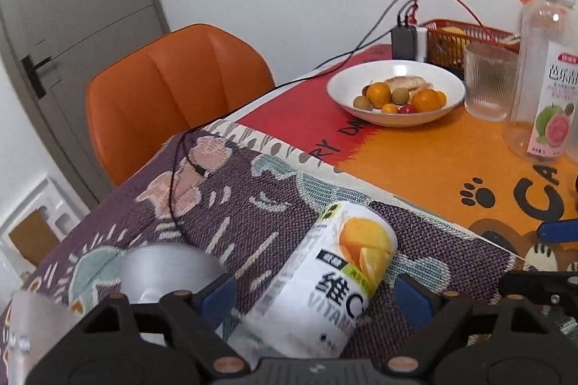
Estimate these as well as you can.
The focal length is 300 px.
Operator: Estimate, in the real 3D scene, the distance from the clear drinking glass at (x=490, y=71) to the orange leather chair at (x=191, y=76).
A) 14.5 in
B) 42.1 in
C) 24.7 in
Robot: C
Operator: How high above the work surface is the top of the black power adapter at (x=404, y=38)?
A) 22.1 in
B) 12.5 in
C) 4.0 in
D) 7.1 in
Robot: C
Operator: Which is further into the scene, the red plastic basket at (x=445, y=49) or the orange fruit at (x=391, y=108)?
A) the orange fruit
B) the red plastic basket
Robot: B
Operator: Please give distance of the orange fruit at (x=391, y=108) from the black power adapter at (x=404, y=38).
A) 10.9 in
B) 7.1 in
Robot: B
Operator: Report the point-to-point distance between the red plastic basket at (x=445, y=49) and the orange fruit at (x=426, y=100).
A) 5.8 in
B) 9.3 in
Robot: B
